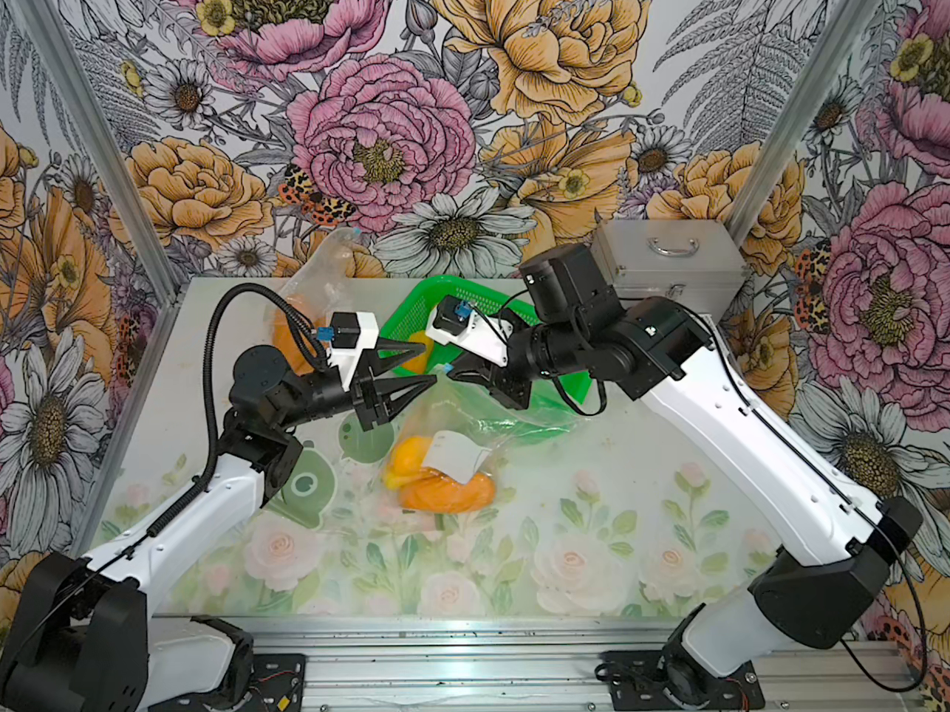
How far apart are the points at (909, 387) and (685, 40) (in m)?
0.602
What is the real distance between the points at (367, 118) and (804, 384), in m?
0.886
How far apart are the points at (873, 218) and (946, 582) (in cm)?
49.6
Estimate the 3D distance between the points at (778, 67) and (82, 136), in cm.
116.6
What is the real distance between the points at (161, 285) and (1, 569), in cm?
63.8
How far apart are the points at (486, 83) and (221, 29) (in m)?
0.426
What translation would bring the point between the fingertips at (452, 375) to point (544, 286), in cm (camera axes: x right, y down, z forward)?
7.7, -9.6, -15.6
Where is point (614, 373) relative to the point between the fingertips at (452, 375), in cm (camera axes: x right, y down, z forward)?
12.7, -1.6, -20.7
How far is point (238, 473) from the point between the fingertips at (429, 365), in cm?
25.0
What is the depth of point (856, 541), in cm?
41.2
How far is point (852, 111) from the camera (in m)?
0.858
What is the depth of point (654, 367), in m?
0.463
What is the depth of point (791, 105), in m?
0.949
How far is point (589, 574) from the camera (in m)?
0.863
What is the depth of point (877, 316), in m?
0.812
